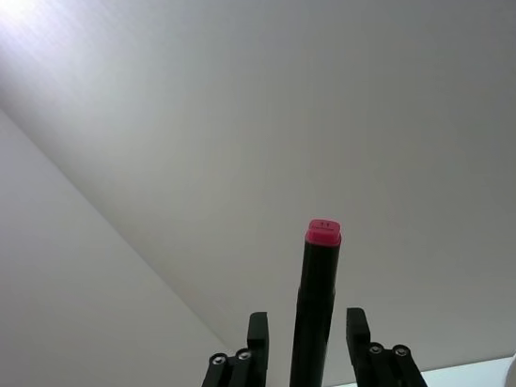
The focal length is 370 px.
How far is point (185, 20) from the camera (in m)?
0.419
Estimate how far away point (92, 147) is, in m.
0.732
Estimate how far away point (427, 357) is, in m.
0.511
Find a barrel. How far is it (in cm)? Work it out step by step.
Position in the image: (315, 309)
Edges: (296, 308), (332, 313)
Span in the image = sqrt((332 - 296)^2 + (313 - 308)^2) = 36 px
True span: about 1.6 cm
Depth = focal length * true span / span in the image = 370 * 1.6 / 36 = 16.4 cm
